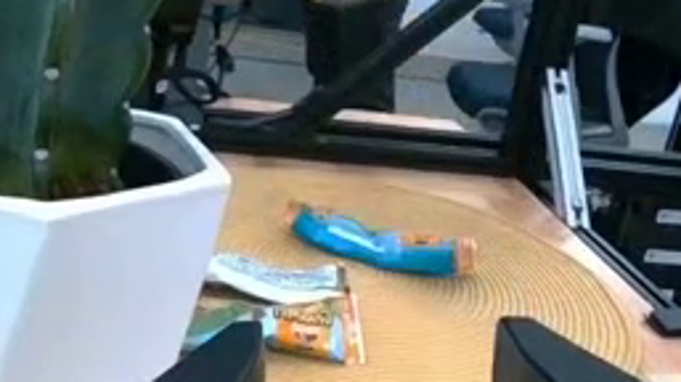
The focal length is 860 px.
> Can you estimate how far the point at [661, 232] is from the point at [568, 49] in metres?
0.213 m
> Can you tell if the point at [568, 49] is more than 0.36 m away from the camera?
Yes
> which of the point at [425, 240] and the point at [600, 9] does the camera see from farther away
The point at [600, 9]
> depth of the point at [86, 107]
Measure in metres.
0.291 m
